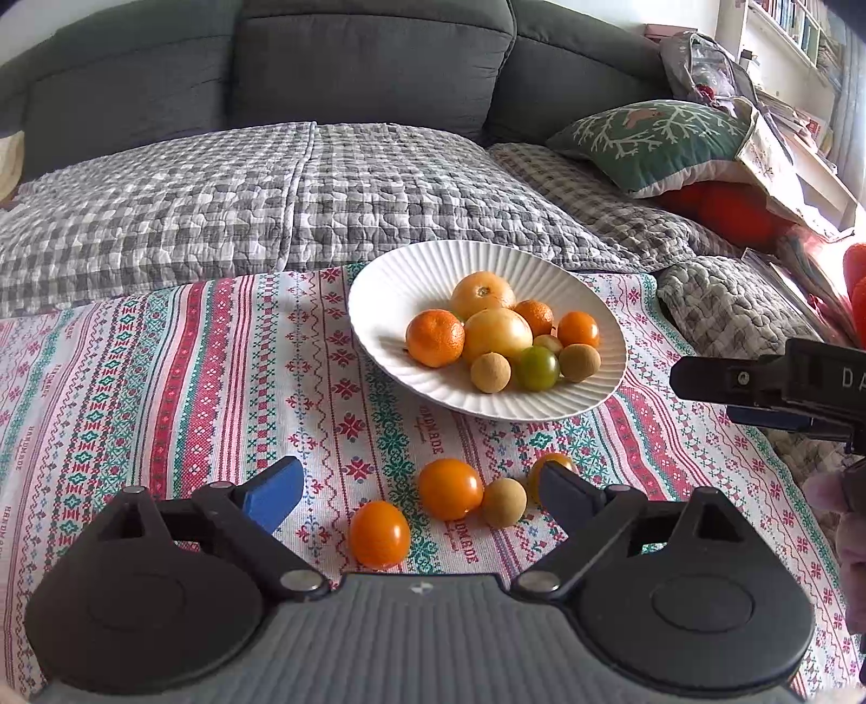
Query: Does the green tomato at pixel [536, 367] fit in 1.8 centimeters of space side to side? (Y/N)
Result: N
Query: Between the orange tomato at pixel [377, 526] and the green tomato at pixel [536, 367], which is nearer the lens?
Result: The orange tomato
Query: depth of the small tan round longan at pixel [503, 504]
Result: Approximately 20.3 centimeters
